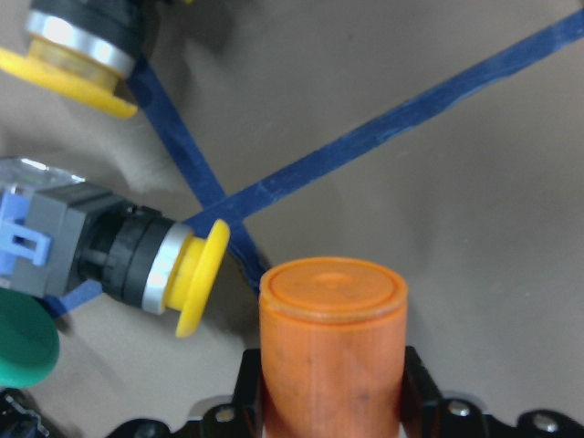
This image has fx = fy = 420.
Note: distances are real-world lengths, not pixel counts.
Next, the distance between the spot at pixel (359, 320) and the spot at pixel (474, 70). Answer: Somewhere around 0.117 m.
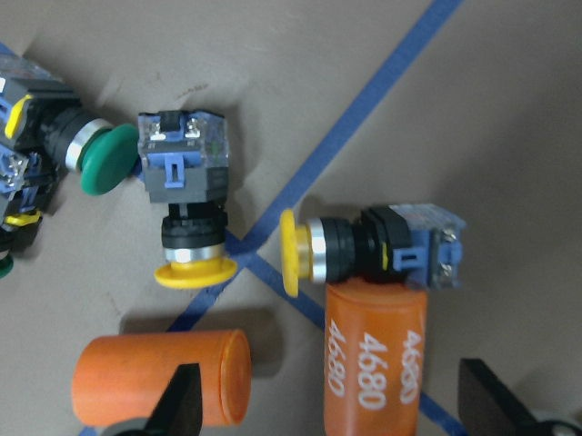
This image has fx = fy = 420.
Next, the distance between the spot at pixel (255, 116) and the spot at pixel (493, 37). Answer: Somewhere around 0.113 m.
